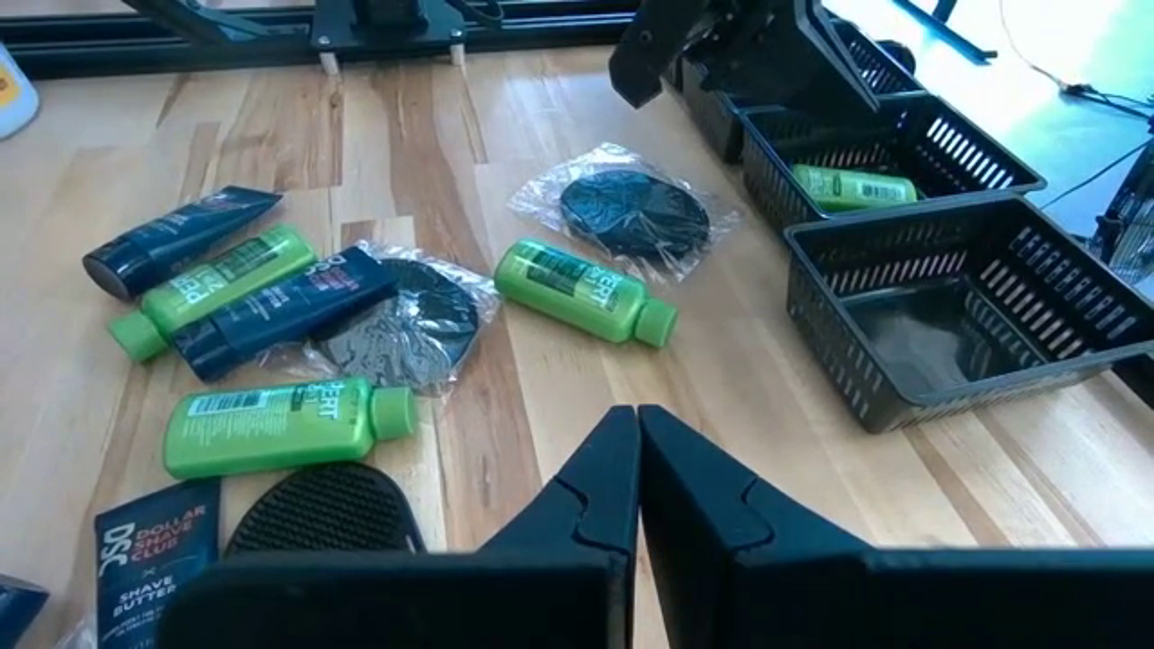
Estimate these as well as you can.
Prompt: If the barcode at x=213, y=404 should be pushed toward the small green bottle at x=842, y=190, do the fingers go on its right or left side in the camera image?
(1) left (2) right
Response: (1)

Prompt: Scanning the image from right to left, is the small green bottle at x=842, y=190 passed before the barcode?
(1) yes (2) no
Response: (1)

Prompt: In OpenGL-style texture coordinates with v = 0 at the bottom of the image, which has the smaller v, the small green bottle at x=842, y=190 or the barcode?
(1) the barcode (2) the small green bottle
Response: (1)

